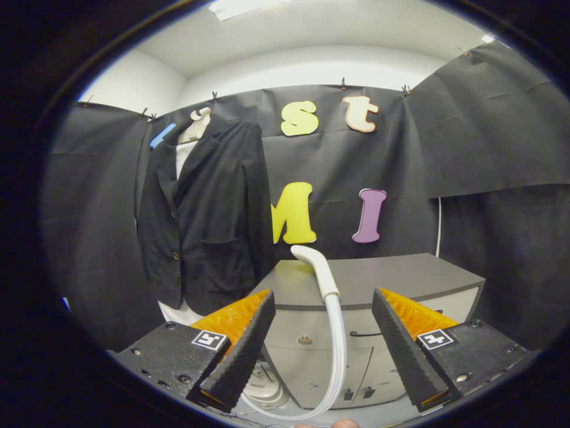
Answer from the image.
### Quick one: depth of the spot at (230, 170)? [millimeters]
471 millimeters

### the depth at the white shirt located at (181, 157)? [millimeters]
504 millimeters

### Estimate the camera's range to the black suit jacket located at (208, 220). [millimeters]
458 millimeters

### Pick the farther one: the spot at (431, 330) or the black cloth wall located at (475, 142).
The black cloth wall located at (475, 142)

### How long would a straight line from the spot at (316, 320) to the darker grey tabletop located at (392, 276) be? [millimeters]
220 millimeters

